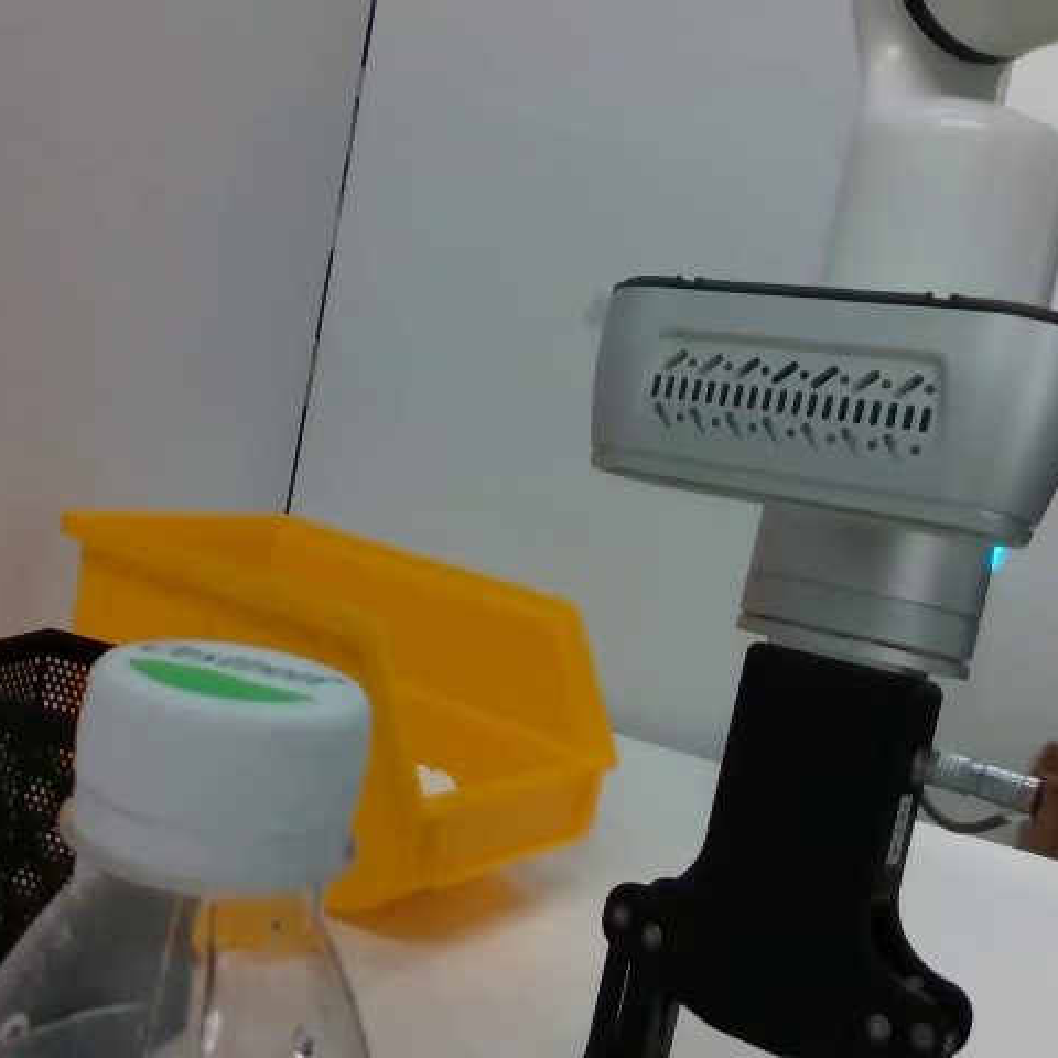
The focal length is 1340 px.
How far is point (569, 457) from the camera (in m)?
0.919
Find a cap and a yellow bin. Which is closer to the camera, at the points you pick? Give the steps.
Cap: pixel (219, 750), depth ≈ 12.7 cm
Yellow bin: pixel (474, 671), depth ≈ 63.1 cm
Compare the depths: 12.7 < 63.1
Answer: cap
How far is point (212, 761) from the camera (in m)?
0.127
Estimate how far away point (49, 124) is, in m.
0.656
